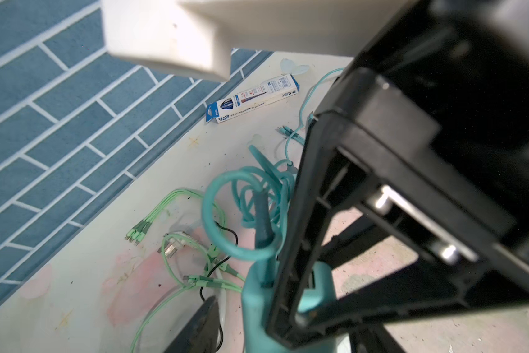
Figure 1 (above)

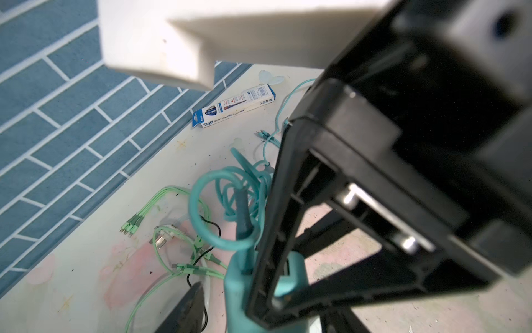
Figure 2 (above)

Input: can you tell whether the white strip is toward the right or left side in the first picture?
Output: left
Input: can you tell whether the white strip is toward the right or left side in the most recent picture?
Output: left
